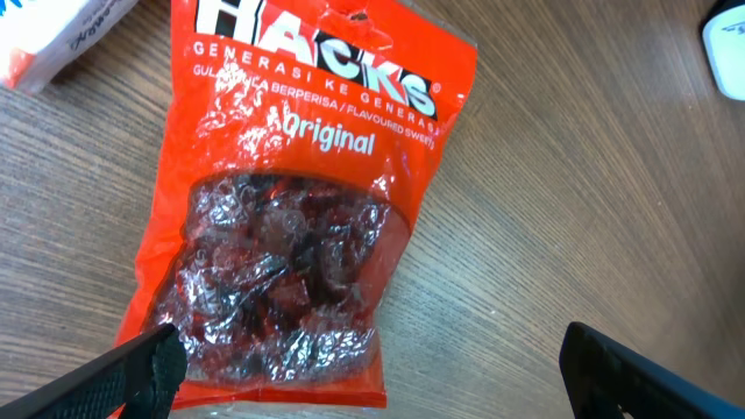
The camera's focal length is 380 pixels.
### how much do i slide the jaws over and up or down so they're lined up on the packet seen at (50, 28)
a. 73 millimeters left, then 72 millimeters down
b. 73 millimeters right, then 72 millimeters down
c. 73 millimeters left, then 72 millimeters up
d. 73 millimeters right, then 72 millimeters up
c

### How far must I translate sideways so my jaws align with the bag seen at (321, 83)? (Unit: mm) A rough figure will do.
15 millimeters left

### From the hand camera, give the bag seen at (321, 83)'s vertical offset from the gripper centerline.
a. 57 millimeters up
b. 57 millimeters down
a

